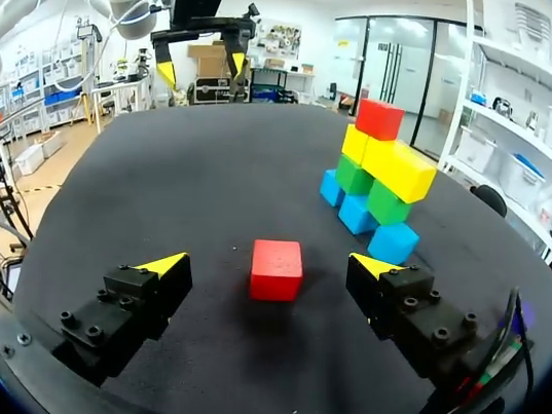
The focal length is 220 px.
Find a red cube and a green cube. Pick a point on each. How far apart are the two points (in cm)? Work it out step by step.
Red cube: pixel (276, 274), depth ≈ 11.6 cm
Green cube: pixel (390, 211), depth ≈ 15.6 cm
Difference in the image plane ≈ 9.5 cm
Depth difference = 15.6 − 11.6 = 4.0 cm
Straight-line distance = √(difference in the image plane² + depth difference²) = √(9.5² + 4.0²) = 10.3 cm
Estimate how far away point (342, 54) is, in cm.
419.4
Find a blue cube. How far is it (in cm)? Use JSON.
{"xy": [395, 241], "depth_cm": 14.9}
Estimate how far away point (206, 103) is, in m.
3.377
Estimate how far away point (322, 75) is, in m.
4.580
